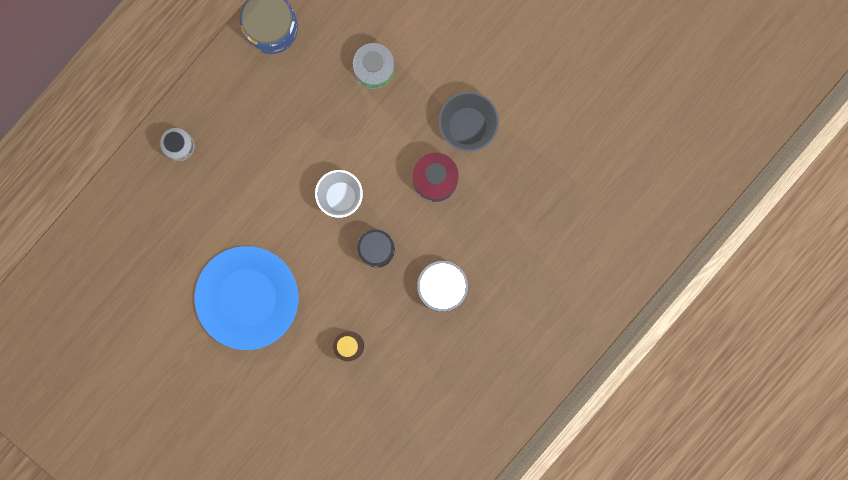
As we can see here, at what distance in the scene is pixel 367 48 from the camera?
4.29 metres

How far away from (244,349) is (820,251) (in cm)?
123.6

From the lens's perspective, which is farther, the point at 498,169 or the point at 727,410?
the point at 727,410

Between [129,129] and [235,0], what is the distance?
29.2 cm

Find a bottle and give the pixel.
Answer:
[373, 65]

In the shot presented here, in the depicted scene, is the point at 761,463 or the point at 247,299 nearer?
the point at 247,299

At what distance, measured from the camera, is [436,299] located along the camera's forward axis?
4.27m

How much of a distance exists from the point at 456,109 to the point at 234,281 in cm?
41.8

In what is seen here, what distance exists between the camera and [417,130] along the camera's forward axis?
4384mm

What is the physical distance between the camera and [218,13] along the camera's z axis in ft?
16.86

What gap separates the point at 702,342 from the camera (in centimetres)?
512.1

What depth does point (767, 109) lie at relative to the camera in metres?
4.38

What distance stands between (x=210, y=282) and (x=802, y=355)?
4.078 ft

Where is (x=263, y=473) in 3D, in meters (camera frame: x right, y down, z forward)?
(-0.239, 0.347, 4.369)

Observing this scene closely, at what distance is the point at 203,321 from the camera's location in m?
4.36

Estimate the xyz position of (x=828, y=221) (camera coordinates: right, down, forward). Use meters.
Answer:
(0.706, -0.032, 5.128)

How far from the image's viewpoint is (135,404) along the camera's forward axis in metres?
4.37
